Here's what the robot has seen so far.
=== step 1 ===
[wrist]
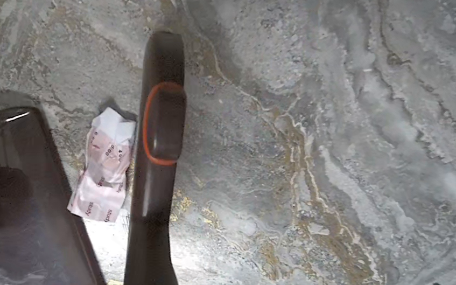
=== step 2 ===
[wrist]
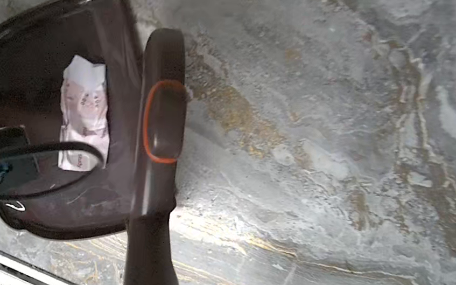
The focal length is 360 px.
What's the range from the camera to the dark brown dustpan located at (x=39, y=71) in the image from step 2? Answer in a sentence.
Measured from the camera, the dark brown dustpan located at (x=39, y=71) in the image from step 2 is 10.4 in away.

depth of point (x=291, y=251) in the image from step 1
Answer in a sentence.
The camera sees point (x=291, y=251) in the image from step 1 at a depth of 11.3 in.

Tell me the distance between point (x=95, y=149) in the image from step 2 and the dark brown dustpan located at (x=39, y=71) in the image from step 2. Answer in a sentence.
The actual distance between point (x=95, y=149) in the image from step 2 and the dark brown dustpan located at (x=39, y=71) in the image from step 2 is close to 2.7 in.

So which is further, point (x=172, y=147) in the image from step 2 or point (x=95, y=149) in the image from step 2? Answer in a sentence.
Of point (x=172, y=147) in the image from step 2 and point (x=95, y=149) in the image from step 2, the one farther from the camera is point (x=95, y=149) in the image from step 2.

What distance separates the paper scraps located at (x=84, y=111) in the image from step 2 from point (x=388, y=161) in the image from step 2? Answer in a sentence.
Point (x=388, y=161) in the image from step 2 lies at a distance from the paper scraps located at (x=84, y=111) in the image from step 2 of about 8.8 in.

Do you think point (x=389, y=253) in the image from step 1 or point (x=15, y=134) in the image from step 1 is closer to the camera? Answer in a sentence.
Weighing point (x=389, y=253) in the image from step 1 against point (x=15, y=134) in the image from step 1 for camera distance, the nearer is point (x=15, y=134) in the image from step 1.

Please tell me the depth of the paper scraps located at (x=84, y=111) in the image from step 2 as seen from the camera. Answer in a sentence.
The photo places the paper scraps located at (x=84, y=111) in the image from step 2 at a depth of 10.7 in.

